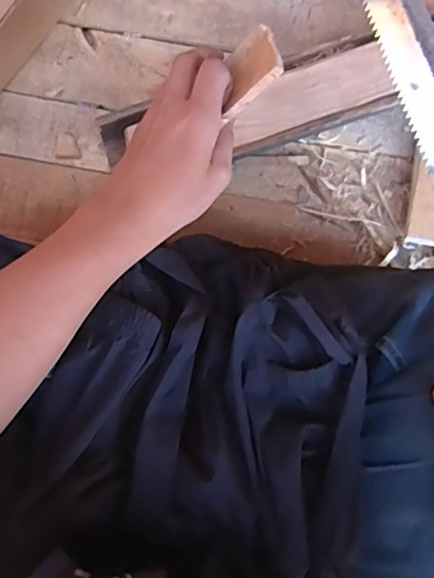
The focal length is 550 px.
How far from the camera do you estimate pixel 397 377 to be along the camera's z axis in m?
0.432

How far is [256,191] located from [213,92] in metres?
0.263

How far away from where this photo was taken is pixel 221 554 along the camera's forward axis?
0.436m

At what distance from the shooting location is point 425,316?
17.60 inches

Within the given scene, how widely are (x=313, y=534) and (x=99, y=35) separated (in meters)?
0.516

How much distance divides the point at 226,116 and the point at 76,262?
0.140 m

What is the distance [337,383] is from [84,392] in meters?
0.179

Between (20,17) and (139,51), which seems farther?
(139,51)

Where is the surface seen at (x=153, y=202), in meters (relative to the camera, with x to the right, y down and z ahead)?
(-0.042, -0.058, 0.359)

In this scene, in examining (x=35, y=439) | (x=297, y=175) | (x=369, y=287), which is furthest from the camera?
(x=297, y=175)

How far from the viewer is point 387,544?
1.411 feet

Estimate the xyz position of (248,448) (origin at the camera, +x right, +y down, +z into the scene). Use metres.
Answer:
(0.020, 0.105, 0.430)

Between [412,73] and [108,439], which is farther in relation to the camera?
[108,439]

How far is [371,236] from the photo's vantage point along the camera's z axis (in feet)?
2.006

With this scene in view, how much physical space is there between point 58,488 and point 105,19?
0.478m

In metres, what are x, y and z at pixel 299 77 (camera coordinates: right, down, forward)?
(0.087, -0.222, 0.551)

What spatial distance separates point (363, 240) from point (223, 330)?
0.790 ft

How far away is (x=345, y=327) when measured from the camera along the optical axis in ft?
1.382

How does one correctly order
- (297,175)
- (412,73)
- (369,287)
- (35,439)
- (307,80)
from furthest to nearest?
(297,175)
(307,80)
(369,287)
(35,439)
(412,73)

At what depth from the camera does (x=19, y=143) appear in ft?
1.927

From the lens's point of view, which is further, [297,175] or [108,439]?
[297,175]

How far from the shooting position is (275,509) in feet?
1.381

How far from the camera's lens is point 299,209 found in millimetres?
611
